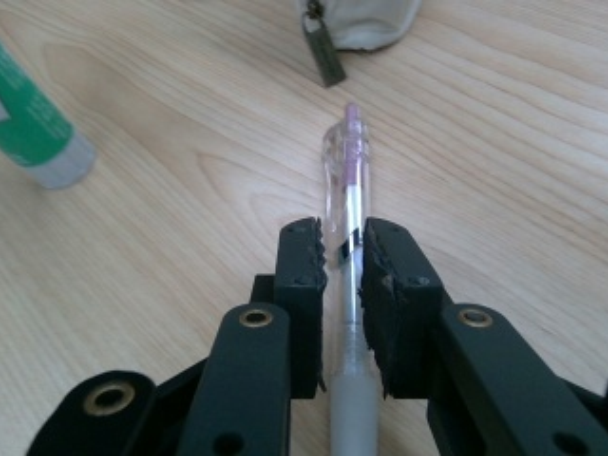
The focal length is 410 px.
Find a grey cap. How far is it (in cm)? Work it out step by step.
Location: (63, 166)
Endpoints: (41, 182), (92, 146)
Size in pixels = sqrt((92 - 41)**2 + (182 - 146)**2) = 62 px
Actual size ~ 2.3 cm
Distance = focal length * actual size / size in pixels = 410 * 2.3 / 62 = 15.2 cm
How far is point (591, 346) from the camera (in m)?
0.107
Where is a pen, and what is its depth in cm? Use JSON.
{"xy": [346, 166], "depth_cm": 12.9}
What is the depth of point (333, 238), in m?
0.111
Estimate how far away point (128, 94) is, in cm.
18.4
